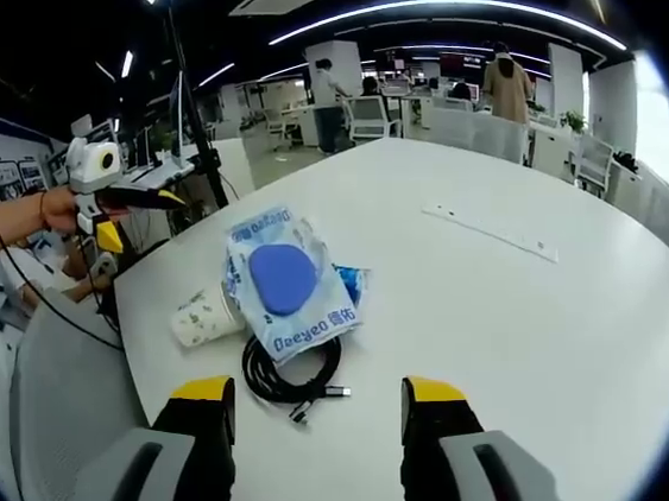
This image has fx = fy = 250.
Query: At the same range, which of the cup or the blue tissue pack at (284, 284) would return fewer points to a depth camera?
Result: the cup
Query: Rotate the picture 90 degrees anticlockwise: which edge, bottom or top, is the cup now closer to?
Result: bottom
